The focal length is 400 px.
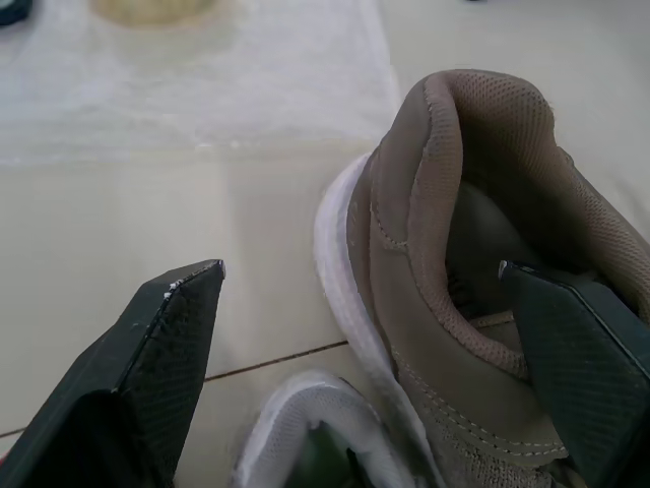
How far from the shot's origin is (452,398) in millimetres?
96

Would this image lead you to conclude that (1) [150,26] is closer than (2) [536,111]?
No

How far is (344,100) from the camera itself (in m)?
0.24

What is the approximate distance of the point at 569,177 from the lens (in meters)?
0.10

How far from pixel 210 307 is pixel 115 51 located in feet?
0.77

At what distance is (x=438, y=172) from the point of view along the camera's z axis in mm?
91

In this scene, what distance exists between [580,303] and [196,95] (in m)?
0.23

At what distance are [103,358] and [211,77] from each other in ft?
0.73

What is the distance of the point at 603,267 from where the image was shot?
0.331 feet

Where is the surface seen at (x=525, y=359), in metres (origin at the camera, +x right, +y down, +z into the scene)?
(0.043, 0.025, 0.087)

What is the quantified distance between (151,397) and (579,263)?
103 millimetres

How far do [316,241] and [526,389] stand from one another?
0.413 feet

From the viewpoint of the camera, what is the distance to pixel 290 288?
18.9cm

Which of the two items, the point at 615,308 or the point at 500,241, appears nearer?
the point at 615,308

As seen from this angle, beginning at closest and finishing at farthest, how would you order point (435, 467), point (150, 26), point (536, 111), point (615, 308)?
point (615, 308) < point (536, 111) < point (435, 467) < point (150, 26)

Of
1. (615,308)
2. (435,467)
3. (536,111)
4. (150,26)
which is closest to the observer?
(615,308)

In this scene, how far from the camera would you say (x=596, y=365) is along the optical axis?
6.5 centimetres

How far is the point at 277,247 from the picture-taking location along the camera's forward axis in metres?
0.20

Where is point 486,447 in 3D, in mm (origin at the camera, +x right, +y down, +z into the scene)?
(40, 51, 100)

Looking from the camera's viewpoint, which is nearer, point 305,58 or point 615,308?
point 615,308

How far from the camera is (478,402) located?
93 mm

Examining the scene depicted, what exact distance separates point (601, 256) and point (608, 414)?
0.05 metres

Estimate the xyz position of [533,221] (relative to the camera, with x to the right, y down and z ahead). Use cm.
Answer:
(5.7, -0.6, 11.0)
